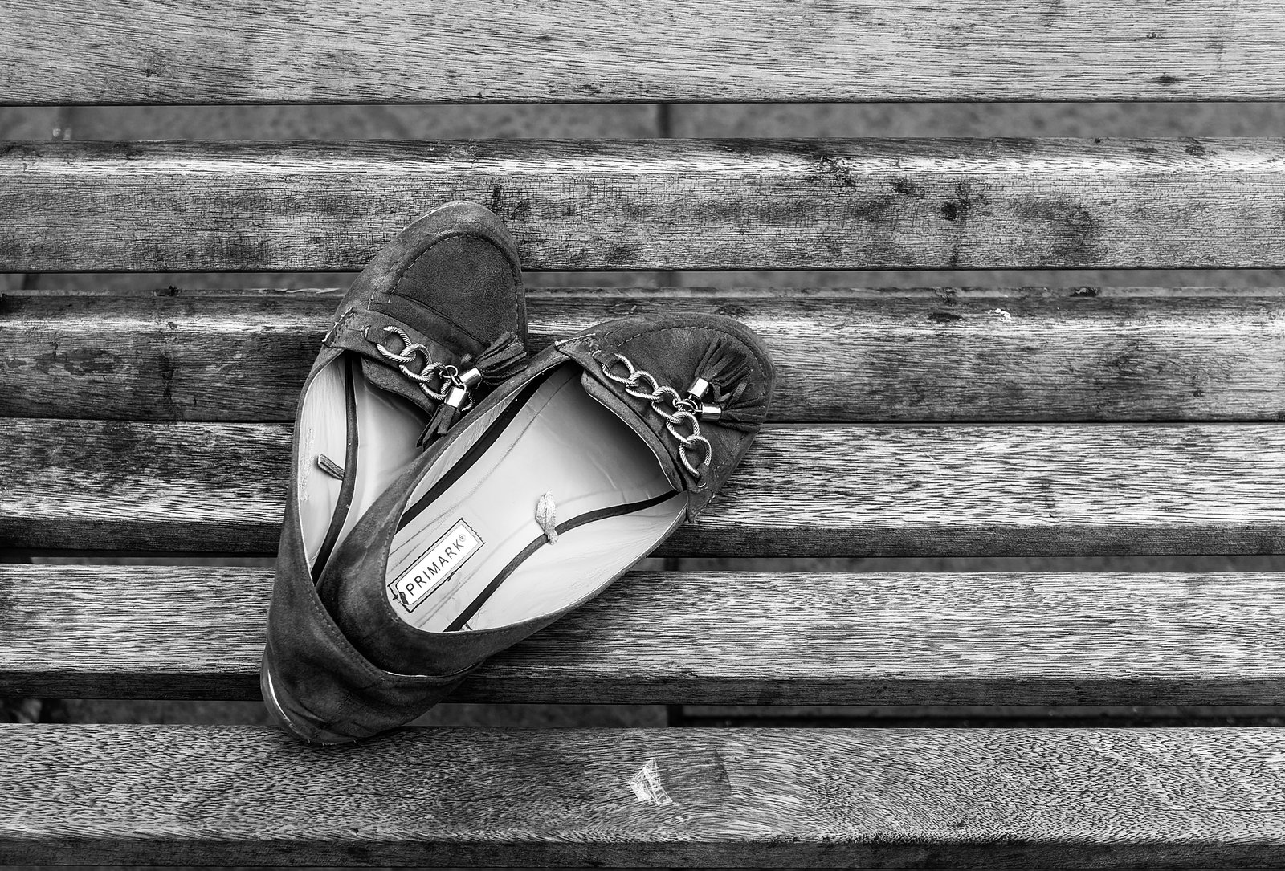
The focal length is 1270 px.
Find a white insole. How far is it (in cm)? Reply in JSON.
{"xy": [509, 531], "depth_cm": 55.8}
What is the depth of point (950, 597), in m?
0.55
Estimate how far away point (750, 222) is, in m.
0.58
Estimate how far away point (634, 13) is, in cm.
58.2
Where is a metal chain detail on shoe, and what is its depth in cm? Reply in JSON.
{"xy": [671, 417], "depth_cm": 54.1}
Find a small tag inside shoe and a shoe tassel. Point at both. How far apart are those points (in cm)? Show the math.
Small tag inside shoe: at (436, 565), depth ≈ 54.0 cm
Shoe tassel: at (471, 378), depth ≈ 54.6 cm
Difference across the image ≈ 8.1 cm
Depth difference = 54.6 - 54.0 = 0.6 cm
Total distance = √(difference across the image² + depth difference²) = √(8.1² + 0.6²) = 8.1 cm
